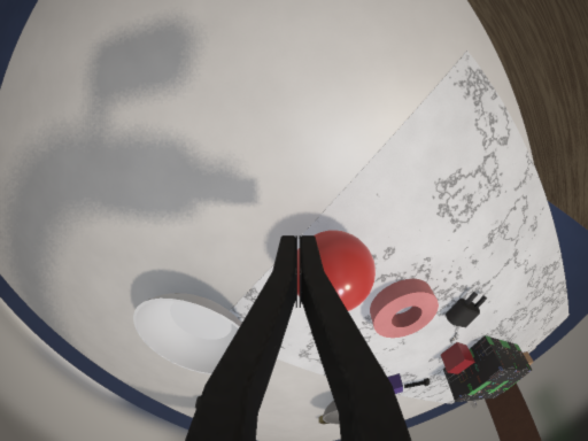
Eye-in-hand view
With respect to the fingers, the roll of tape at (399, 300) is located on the right.
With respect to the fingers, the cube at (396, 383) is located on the right.
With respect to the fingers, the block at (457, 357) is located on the right.
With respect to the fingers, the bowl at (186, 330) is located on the left.
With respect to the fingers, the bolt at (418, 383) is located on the right.
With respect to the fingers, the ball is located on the right.
